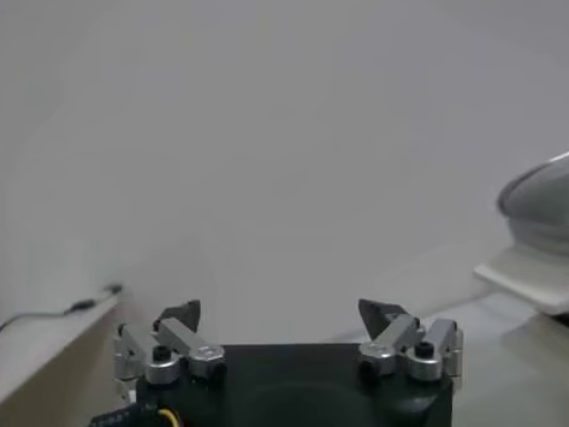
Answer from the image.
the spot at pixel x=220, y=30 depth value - 23.3 inches
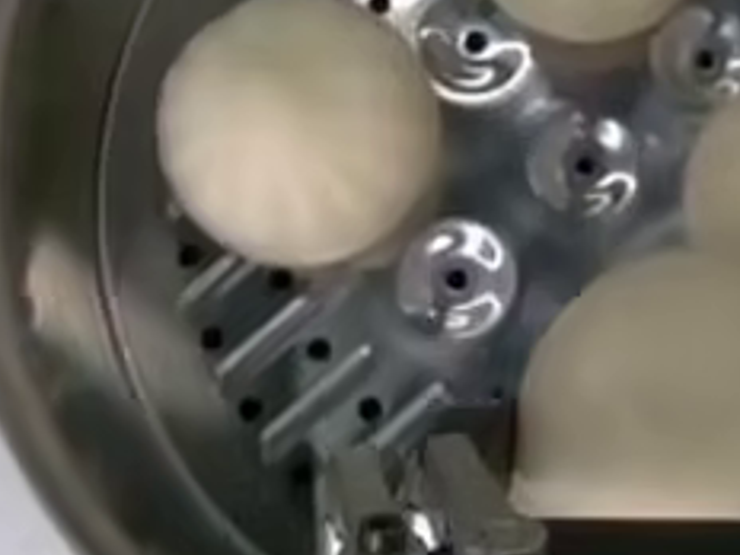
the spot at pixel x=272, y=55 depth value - 11.2 inches
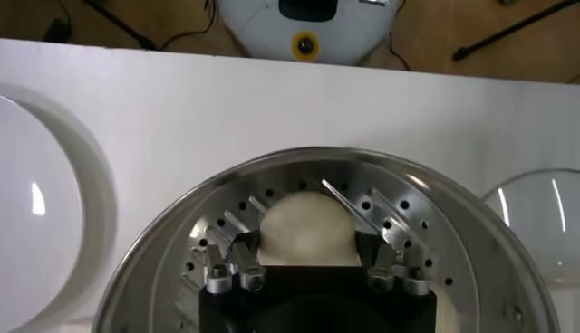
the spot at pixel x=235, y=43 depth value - 43.5 inches
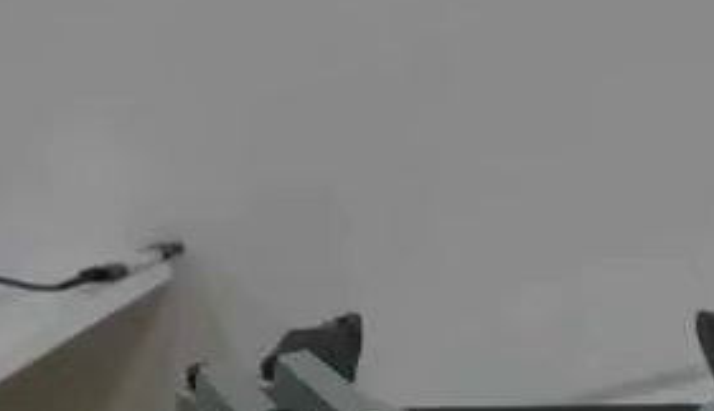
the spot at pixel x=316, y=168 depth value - 27.6 inches
